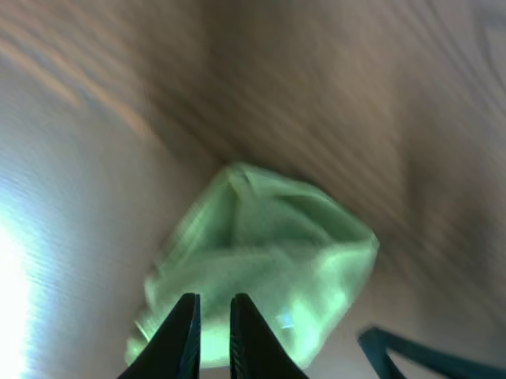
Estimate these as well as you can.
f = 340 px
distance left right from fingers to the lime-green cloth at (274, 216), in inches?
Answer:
right by 1.8 in
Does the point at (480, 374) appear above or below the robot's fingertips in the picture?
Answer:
below
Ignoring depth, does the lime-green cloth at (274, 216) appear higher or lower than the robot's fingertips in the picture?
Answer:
higher
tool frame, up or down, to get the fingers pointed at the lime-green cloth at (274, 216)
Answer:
down
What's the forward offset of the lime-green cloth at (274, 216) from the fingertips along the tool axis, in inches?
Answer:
5.9 in
